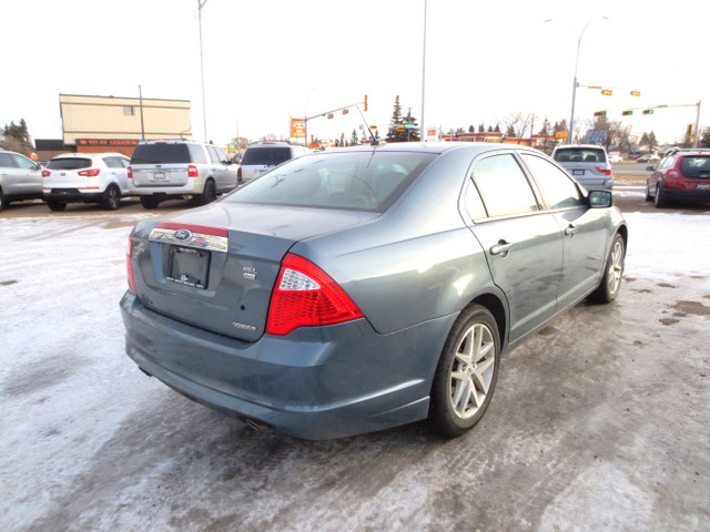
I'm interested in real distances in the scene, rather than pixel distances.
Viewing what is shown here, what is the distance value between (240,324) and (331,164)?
1506 millimetres

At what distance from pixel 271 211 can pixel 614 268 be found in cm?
381

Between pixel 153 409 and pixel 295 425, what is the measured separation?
136cm

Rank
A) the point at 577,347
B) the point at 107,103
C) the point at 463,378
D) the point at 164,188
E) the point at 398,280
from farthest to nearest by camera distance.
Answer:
the point at 107,103
the point at 164,188
the point at 577,347
the point at 463,378
the point at 398,280

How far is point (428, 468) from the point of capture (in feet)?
8.00

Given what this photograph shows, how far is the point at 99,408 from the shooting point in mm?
2994

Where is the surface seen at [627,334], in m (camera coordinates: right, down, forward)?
(2.30, 0.58, 4.20)

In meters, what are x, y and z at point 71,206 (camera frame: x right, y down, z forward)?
(-8.86, -1.85, 15.53)

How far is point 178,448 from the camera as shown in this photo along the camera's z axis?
8.52 feet

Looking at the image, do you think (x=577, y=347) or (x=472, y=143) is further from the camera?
(x=577, y=347)

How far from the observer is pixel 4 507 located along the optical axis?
217 centimetres

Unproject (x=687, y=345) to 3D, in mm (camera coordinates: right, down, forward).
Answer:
(2635, 629, 3941)

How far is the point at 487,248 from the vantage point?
2750 mm

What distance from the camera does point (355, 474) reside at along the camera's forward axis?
7.85 feet

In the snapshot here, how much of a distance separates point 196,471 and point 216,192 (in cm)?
1354

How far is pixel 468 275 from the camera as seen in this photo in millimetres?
2561

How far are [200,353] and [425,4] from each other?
27462 millimetres

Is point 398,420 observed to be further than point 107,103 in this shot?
No

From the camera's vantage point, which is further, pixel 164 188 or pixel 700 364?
pixel 164 188

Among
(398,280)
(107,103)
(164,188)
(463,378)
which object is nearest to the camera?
(398,280)

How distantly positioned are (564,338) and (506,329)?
1.42m

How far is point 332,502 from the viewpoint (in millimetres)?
2191

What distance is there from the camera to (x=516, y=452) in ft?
8.38
